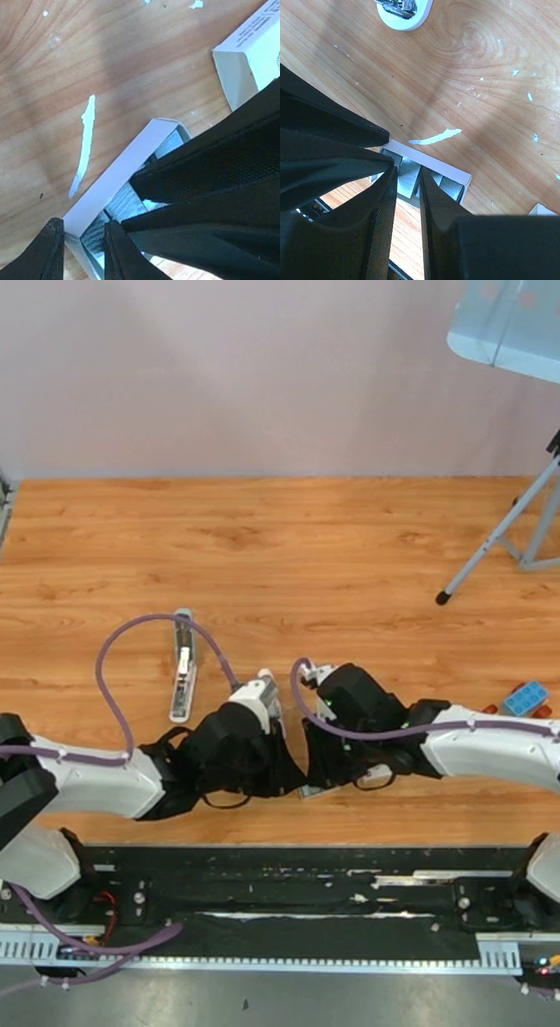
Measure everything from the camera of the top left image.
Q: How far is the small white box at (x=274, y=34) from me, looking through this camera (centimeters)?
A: 19.2 centimeters
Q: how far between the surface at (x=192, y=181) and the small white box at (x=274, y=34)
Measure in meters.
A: 0.078 meters
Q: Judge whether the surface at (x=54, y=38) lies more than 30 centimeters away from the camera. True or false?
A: False
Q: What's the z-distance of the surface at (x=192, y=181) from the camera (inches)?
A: 5.8 inches
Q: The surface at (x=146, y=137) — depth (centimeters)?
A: 16.9 centimeters
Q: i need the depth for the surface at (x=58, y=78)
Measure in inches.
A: 5.8 inches
